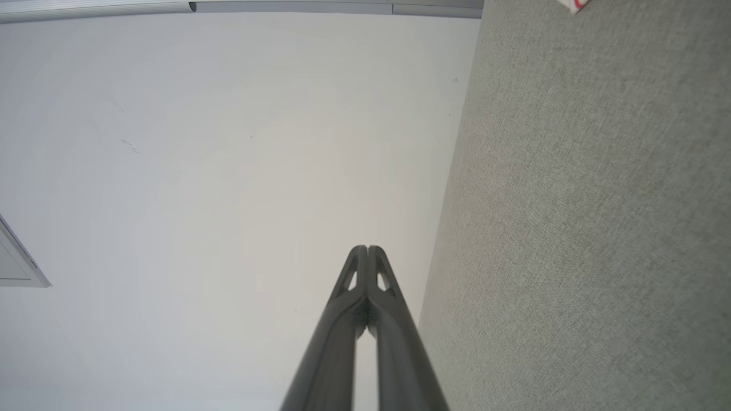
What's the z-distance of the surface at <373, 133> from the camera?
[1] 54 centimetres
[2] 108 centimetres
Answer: 1
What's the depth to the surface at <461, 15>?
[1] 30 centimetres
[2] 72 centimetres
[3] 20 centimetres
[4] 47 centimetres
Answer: 4
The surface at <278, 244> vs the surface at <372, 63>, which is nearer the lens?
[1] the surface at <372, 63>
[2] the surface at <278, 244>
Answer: 1
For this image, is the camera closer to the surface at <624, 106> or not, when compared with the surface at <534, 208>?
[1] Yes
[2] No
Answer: 1
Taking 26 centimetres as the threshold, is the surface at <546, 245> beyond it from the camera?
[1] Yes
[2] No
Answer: 2
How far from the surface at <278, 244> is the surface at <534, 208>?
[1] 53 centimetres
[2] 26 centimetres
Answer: 1
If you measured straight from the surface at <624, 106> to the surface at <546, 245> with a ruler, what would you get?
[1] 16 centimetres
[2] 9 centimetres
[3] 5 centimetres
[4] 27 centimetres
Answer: 2
